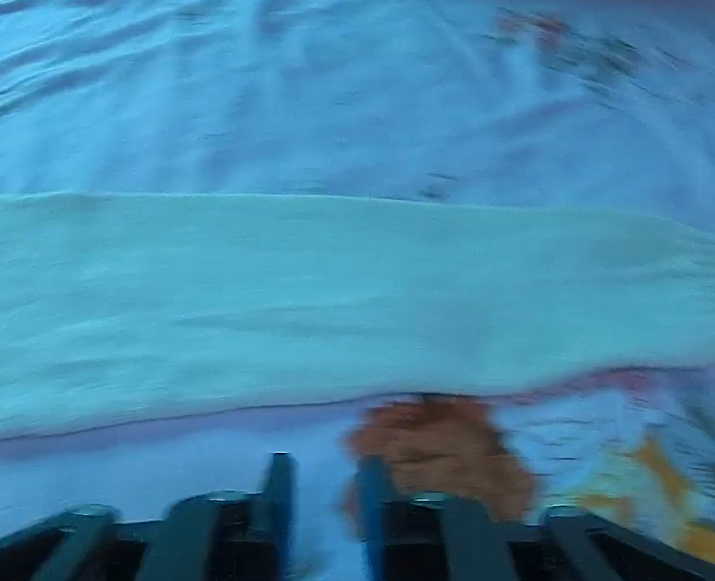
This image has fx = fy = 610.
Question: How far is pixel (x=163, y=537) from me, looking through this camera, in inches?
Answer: 3.1 inches

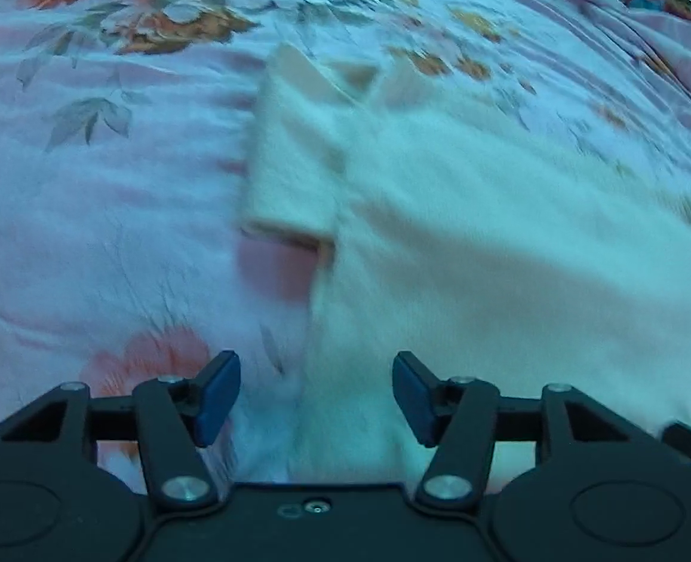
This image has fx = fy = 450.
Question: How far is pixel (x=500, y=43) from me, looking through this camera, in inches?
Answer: 17.7 inches

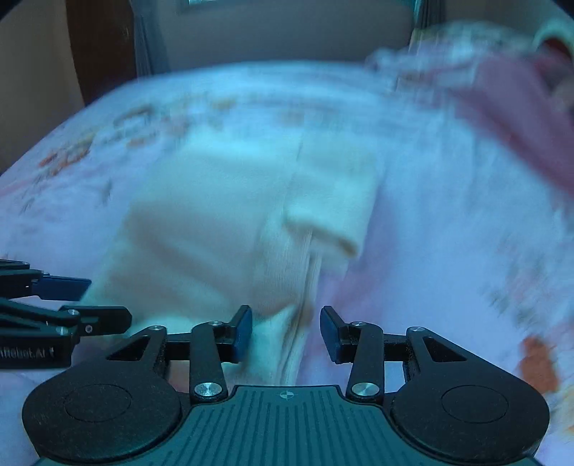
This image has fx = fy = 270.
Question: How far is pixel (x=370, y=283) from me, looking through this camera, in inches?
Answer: 7.3 inches

